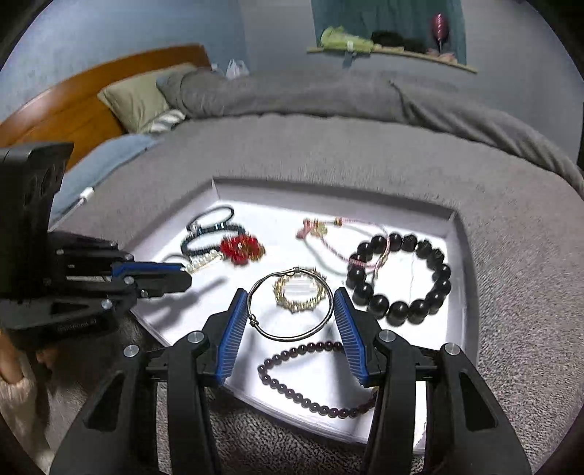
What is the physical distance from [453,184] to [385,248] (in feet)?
0.65

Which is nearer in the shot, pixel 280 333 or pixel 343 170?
pixel 280 333

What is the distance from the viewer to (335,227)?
0.708 feet

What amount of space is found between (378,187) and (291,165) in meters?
0.15

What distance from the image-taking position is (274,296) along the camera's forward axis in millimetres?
166

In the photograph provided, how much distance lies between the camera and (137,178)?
17.57 inches

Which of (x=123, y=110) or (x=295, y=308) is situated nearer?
(x=295, y=308)

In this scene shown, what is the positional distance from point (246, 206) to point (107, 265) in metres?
0.18

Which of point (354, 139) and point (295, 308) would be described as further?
point (354, 139)

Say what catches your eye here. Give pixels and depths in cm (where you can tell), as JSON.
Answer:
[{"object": "thin silver ring bangle", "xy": [290, 305]}, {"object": "dark purple bead bracelet", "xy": [314, 380]}, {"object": "black bead bracelet", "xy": [402, 278]}, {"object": "tray", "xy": [458, 256], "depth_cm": 14.1}, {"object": "pink cord bracelet", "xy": [321, 228]}, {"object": "clip", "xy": [204, 261]}]

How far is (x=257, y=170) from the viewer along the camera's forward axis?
349 millimetres

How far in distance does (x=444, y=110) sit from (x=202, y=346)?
68.5 centimetres

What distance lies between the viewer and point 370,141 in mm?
401

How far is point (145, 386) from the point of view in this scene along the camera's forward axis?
5.3cm

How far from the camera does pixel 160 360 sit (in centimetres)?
6.5

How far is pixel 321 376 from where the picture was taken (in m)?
0.12

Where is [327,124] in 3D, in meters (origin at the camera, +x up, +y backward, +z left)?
(0.298, -0.519, -0.099)

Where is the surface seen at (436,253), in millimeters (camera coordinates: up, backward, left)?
(-10, -153, -119)
